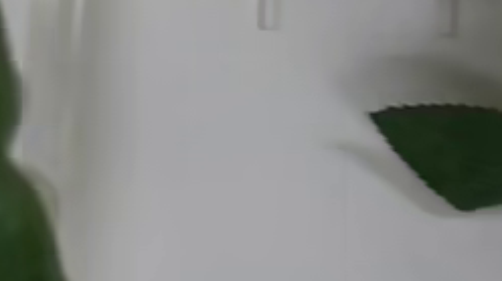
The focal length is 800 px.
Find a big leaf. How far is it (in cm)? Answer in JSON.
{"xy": [462, 156], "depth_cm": 19.9}
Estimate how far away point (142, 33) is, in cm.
22.0
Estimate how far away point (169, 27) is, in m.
0.219
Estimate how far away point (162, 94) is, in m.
0.219
